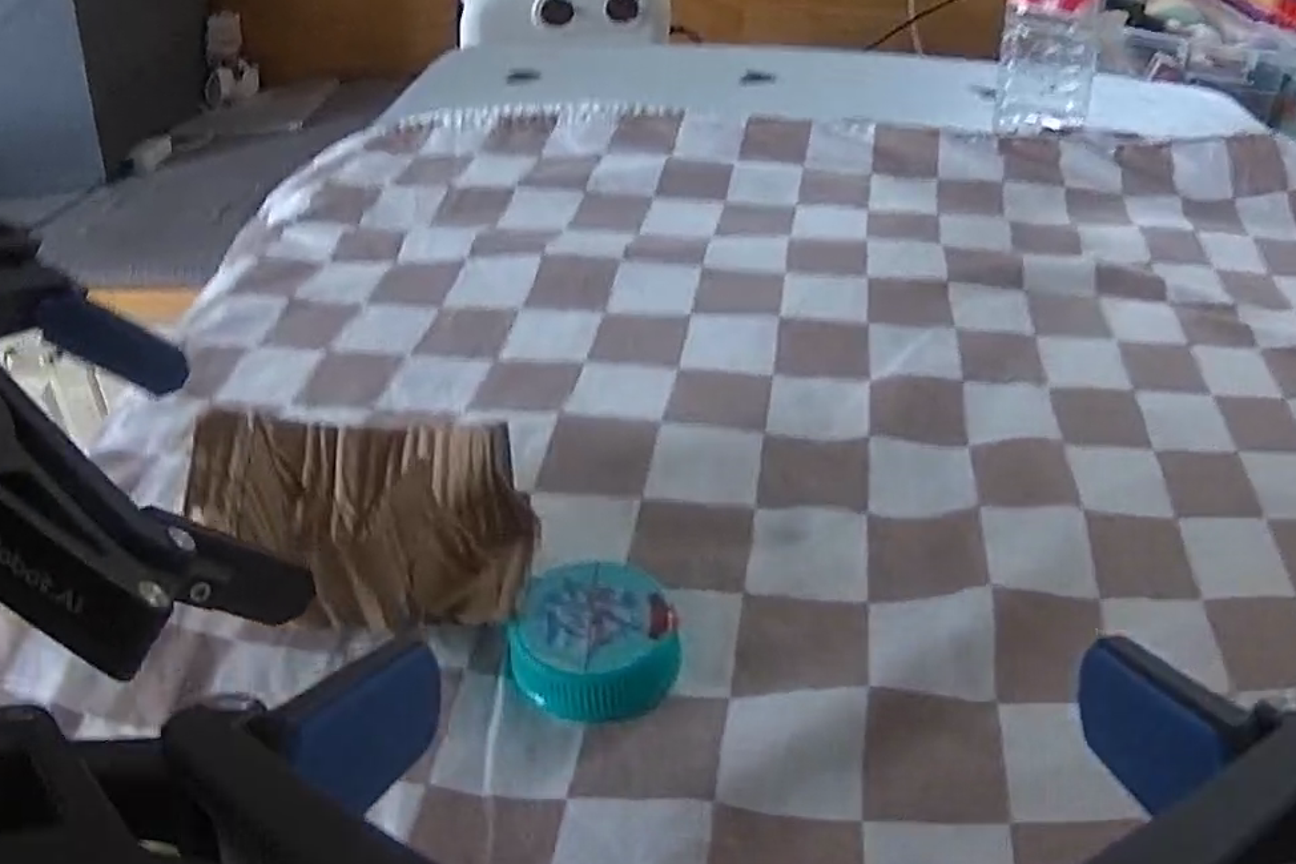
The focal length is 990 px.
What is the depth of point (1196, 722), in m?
0.098
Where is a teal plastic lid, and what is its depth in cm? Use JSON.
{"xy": [595, 634], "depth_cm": 25.8}
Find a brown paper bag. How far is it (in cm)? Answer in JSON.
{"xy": [410, 526], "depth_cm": 25.8}
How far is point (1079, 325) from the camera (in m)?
0.431
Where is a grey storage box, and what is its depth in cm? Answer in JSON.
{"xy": [63, 28], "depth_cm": 92.1}
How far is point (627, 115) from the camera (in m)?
0.564
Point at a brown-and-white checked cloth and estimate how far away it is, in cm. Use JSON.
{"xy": [920, 412], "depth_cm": 37.2}
